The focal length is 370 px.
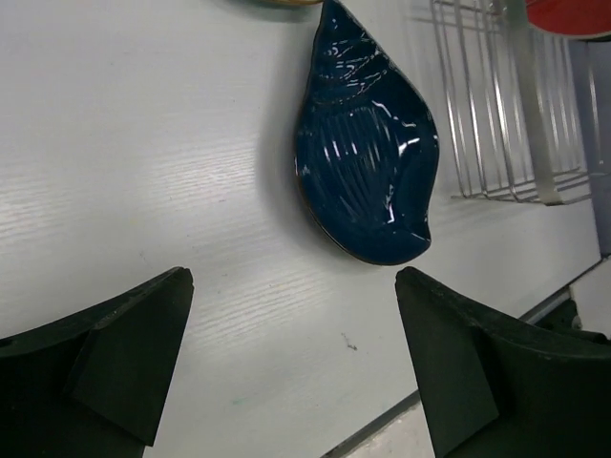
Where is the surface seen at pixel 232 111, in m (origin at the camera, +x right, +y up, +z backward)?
(-0.053, 0.087, -0.263)

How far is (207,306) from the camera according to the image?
0.247 metres

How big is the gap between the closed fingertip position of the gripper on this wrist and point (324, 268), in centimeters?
15.2

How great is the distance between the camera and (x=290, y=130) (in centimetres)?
28.9

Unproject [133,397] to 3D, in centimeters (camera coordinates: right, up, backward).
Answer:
(-4.9, -4.5, -10.3)

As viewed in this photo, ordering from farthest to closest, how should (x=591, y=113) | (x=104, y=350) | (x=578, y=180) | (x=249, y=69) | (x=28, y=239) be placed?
(x=591, y=113)
(x=578, y=180)
(x=249, y=69)
(x=28, y=239)
(x=104, y=350)

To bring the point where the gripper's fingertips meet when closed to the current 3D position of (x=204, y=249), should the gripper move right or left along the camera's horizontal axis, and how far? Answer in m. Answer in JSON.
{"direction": "left", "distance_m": 0.063}

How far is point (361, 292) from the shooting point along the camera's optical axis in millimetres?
319

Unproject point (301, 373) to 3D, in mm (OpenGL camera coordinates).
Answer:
(-5, -105, -283)

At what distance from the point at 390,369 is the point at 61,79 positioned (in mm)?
323

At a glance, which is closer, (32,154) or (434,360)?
(434,360)

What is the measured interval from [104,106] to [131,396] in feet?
0.599

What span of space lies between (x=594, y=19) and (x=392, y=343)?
395 millimetres

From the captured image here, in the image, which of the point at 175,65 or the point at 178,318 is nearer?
the point at 178,318

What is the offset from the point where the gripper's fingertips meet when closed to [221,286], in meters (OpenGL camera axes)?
(-0.052, -0.019, -0.103)

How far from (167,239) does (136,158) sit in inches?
2.09

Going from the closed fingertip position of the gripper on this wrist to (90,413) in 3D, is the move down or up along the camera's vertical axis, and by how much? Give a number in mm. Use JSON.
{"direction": "down", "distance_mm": 24}

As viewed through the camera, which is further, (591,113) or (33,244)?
(591,113)

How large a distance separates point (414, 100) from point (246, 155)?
0.162 meters

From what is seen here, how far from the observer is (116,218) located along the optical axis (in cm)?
21.9

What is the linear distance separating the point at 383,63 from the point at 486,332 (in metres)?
0.282

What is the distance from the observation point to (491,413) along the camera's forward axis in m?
0.076

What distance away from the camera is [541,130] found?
11.15 inches

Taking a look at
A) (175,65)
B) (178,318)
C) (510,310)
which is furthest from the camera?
(510,310)

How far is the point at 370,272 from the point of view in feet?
1.071

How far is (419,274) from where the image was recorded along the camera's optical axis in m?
0.135

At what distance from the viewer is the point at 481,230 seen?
420 millimetres
